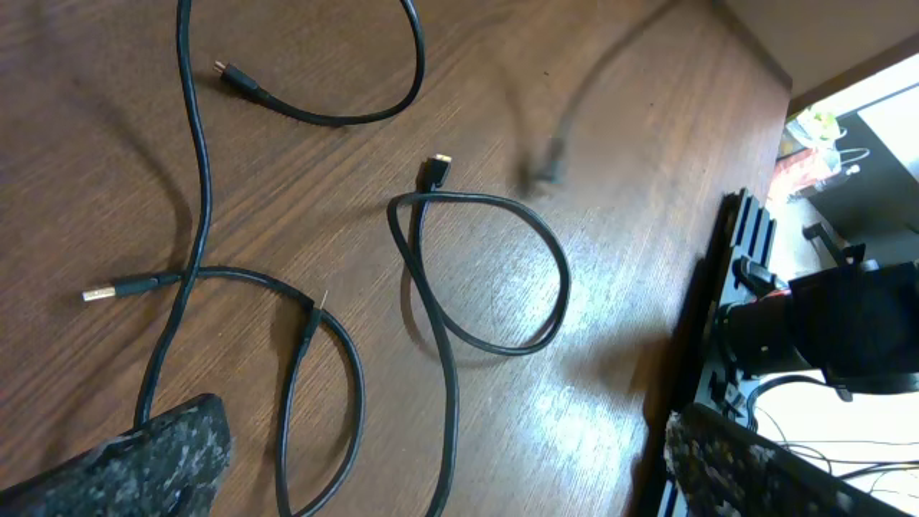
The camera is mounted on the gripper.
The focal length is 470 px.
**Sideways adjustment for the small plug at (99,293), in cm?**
Left 18.3 centimeters

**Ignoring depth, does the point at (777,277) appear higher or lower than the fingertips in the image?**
Higher

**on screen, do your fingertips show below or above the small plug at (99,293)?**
Below

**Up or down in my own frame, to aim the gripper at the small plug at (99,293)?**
Down

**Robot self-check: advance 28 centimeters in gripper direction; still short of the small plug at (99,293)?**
No

